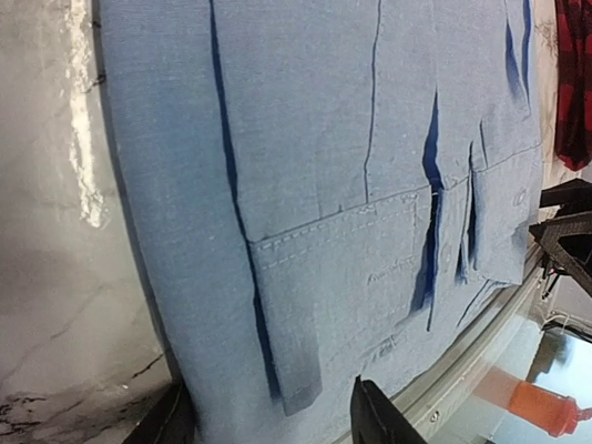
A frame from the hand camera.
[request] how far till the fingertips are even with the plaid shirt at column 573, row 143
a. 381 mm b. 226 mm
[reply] b
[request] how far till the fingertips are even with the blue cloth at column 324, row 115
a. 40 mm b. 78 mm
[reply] a
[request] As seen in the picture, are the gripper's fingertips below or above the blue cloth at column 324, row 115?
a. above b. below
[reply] b
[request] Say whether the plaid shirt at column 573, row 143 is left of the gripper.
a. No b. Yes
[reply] a
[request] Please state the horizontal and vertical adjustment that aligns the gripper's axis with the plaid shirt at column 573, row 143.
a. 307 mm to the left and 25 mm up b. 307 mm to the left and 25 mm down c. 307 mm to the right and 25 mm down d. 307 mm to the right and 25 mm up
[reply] d
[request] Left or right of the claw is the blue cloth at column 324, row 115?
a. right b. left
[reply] a
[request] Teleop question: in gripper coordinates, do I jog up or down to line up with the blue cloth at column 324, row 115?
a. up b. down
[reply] a
